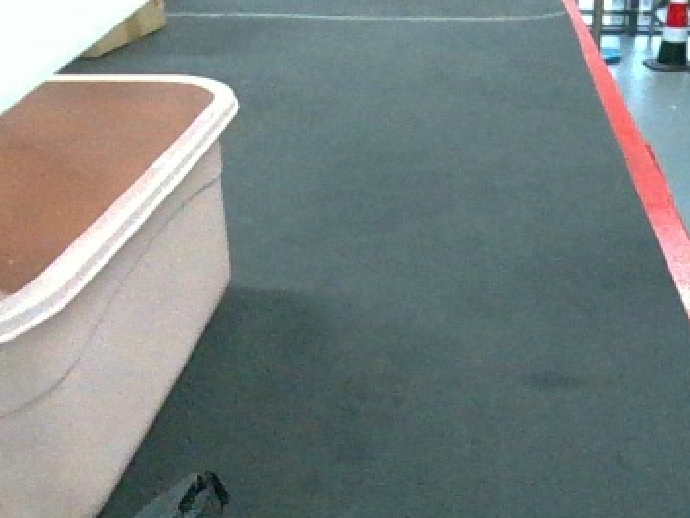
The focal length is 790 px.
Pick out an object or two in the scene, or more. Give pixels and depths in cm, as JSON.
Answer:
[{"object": "tub", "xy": [20, 362], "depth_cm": 31.1}]

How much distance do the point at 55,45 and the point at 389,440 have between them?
25.0 centimetres

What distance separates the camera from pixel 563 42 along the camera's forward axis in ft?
4.244

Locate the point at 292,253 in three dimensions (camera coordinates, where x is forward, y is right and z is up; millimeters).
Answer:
(659, -42, 4)

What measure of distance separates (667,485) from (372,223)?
0.378 meters

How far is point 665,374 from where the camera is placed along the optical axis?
0.465 metres

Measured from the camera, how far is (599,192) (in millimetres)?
732

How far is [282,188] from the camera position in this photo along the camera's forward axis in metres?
0.790

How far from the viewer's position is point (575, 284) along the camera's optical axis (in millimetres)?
575

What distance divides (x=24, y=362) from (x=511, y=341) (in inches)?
11.96

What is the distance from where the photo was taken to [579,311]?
53.9 cm

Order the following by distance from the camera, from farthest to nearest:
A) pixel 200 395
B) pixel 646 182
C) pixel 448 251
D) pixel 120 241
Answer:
pixel 646 182 > pixel 448 251 > pixel 200 395 > pixel 120 241

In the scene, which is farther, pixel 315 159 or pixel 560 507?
pixel 315 159

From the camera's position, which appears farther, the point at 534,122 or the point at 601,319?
the point at 534,122

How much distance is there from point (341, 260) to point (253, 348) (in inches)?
5.36

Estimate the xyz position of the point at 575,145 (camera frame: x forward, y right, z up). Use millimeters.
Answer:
(853, 254, 126)

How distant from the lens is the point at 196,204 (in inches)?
19.03

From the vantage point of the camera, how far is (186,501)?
0.316 feet
